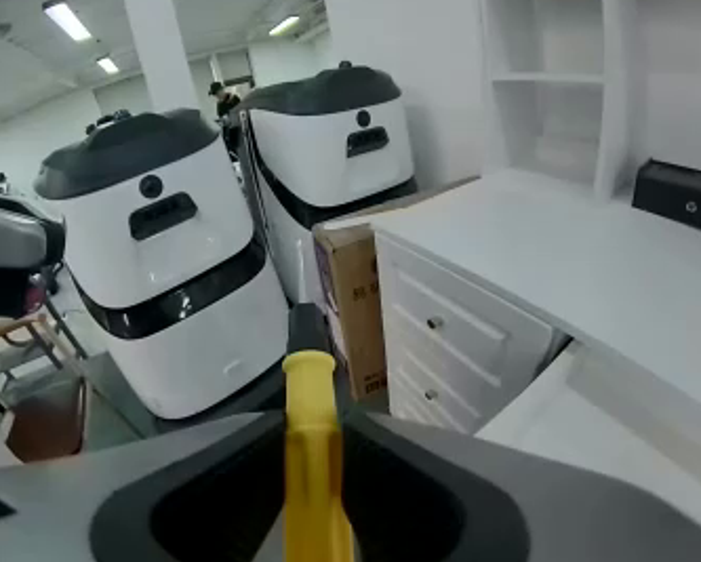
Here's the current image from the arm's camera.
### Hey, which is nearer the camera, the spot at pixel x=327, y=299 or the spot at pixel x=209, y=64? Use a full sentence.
Looking at the spot at pixel x=327, y=299 and the spot at pixel x=209, y=64, what sits nearer the lens is the spot at pixel x=327, y=299.

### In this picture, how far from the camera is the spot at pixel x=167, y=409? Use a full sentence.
In camera coordinates, the spot at pixel x=167, y=409 has a depth of 32.6 in.

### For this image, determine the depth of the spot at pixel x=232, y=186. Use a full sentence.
Measured from the camera, the spot at pixel x=232, y=186 is 30.8 in away.

